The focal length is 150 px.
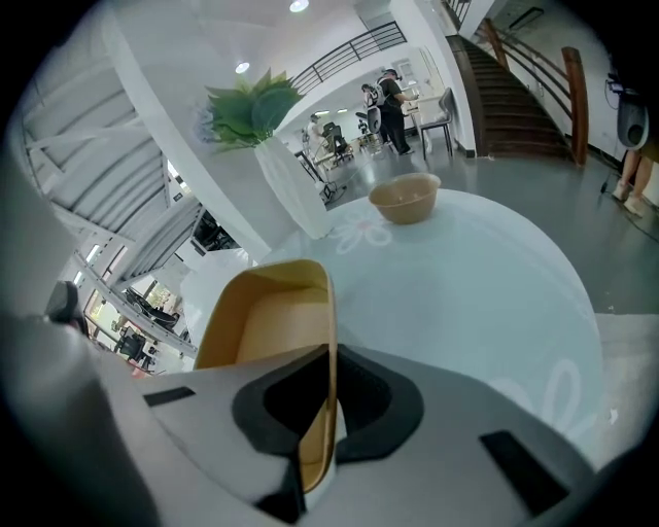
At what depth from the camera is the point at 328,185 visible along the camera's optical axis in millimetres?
2233

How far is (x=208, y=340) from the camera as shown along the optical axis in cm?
12.3

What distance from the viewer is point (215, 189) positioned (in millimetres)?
320

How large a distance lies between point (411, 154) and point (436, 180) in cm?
270.1

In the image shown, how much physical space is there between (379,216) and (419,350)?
0.791ft

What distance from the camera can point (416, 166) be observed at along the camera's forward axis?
1665 millimetres

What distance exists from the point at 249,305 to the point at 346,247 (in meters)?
0.18

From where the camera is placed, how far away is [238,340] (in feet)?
0.47

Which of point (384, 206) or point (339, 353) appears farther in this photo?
point (384, 206)

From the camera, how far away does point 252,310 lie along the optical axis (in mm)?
160

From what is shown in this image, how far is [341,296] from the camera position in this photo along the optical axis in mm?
204

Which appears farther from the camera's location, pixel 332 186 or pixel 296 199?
pixel 332 186

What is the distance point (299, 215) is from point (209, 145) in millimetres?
303

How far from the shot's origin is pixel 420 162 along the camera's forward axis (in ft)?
5.61

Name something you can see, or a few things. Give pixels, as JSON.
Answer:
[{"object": "thin tan wall", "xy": [333, 309]}]

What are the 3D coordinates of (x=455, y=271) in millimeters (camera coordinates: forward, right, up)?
(145, 138, -7)

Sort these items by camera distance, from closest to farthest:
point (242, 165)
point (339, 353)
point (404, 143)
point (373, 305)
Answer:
1. point (339, 353)
2. point (373, 305)
3. point (242, 165)
4. point (404, 143)

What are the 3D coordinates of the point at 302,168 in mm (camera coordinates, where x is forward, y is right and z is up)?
(256, -53, 179)
